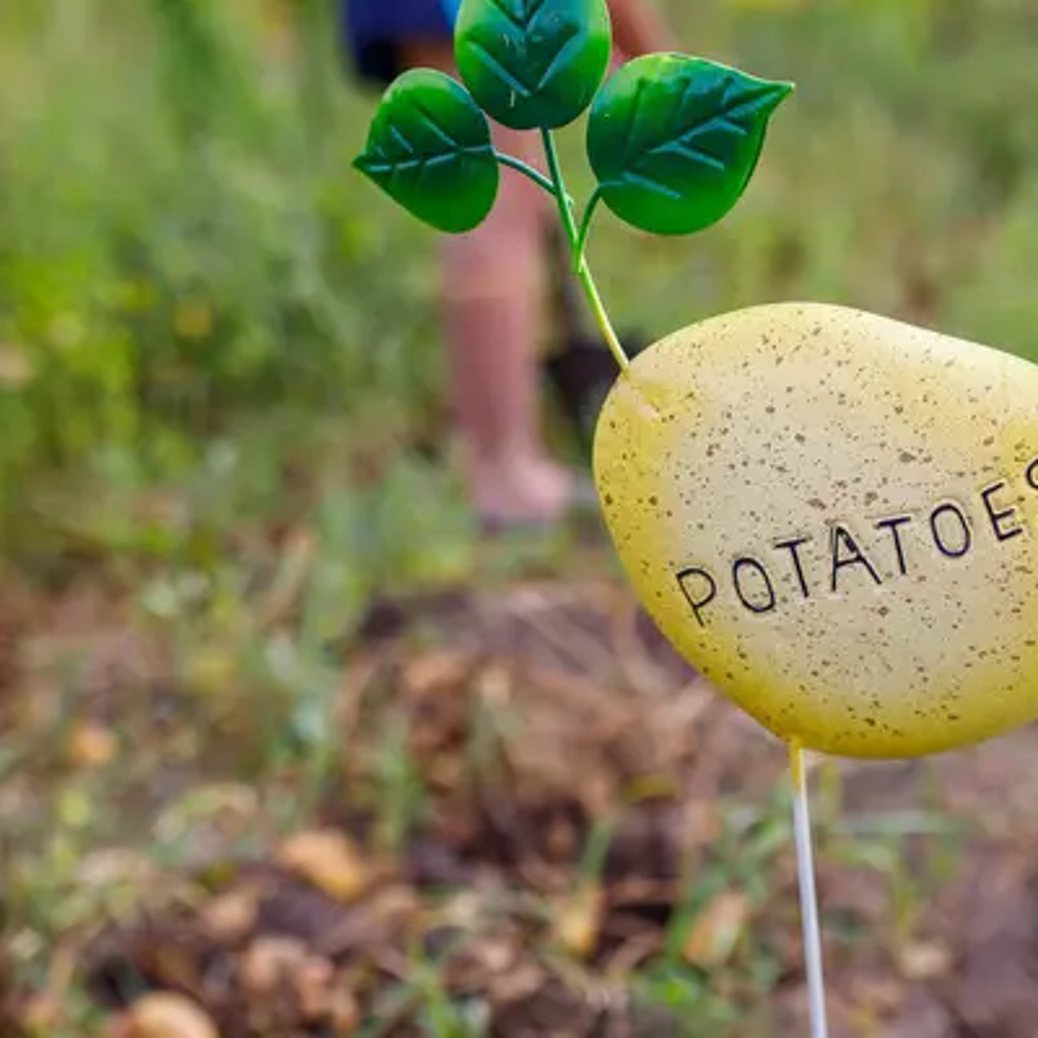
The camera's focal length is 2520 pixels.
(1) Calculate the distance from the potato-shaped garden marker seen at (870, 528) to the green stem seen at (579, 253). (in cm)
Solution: Roughly 7.3 centimeters.
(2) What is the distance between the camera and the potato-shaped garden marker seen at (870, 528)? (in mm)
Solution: Close to 459 millimeters.
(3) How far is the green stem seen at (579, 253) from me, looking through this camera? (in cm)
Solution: Looks like 45.1 centimeters.
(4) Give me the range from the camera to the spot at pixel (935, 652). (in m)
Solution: It's roughly 0.460 meters from the lens.
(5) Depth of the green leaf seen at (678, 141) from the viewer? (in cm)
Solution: Looks like 44.9 centimeters.
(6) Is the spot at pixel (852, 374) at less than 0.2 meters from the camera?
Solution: Nope.
